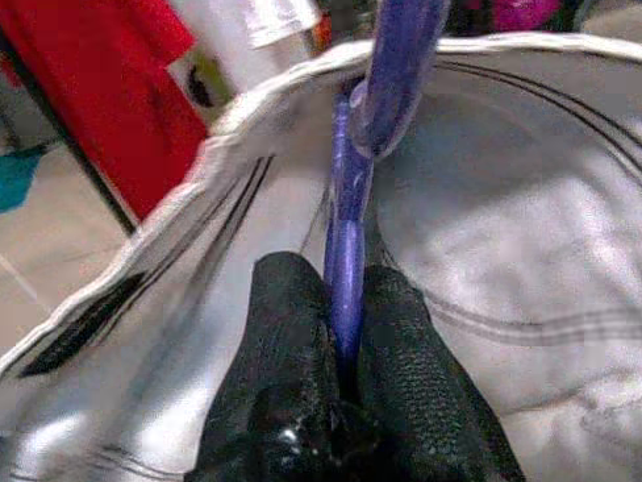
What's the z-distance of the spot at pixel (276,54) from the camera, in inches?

Looks like 27 in.

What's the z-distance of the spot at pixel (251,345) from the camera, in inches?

Looks like 3 in.

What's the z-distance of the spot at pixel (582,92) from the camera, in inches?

Looks like 4 in.

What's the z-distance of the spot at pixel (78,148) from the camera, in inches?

Looks like 31 in.

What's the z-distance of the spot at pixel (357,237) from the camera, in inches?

Looks like 3 in.

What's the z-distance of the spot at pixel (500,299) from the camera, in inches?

Looks like 5 in.

